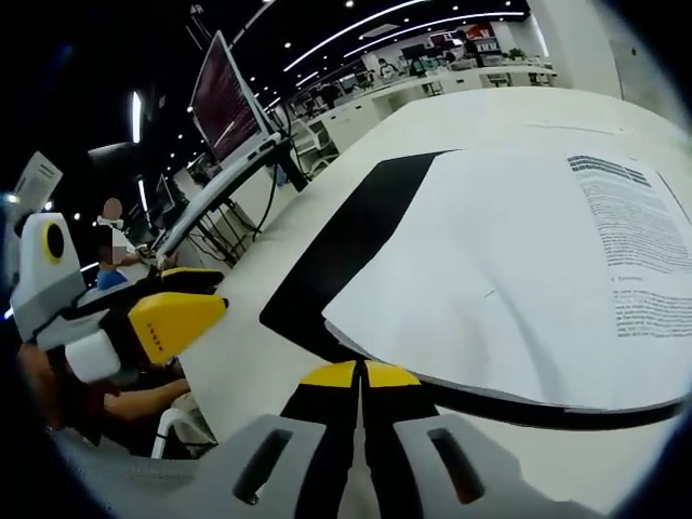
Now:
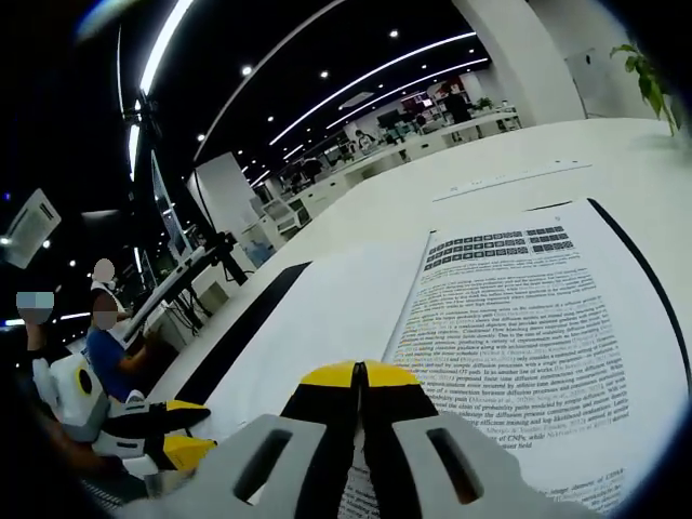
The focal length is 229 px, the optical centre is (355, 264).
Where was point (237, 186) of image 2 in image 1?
hidden
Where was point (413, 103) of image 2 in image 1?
[442, 40]
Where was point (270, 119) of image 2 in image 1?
[287, 45]
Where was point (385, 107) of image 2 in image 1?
[408, 41]
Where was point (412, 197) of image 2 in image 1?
[502, 119]
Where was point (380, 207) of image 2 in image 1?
[468, 121]
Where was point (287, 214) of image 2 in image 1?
[306, 136]
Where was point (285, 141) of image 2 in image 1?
[301, 67]
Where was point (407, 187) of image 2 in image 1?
[486, 110]
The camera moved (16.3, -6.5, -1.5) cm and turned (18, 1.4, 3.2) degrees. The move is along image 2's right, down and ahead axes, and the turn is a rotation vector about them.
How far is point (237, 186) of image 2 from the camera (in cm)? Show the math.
Match in image 1: hidden, so can't triangulate
Depth by eye: about 416.3 cm
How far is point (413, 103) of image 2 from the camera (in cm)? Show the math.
Match in image 1: (442, 40)
Lens distortion: too large to triangulate
Depth by eye: about 379.7 cm
